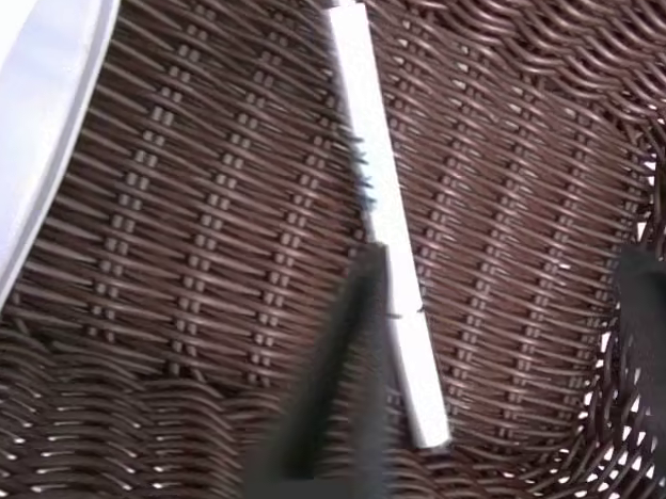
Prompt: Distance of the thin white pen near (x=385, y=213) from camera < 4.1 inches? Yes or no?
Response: no

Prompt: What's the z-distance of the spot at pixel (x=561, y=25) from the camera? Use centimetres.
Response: 20.7 centimetres

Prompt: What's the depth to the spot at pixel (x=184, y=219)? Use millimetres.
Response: 200 millimetres

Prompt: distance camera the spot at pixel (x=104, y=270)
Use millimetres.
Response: 193 millimetres

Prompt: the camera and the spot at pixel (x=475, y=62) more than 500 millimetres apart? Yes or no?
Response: no

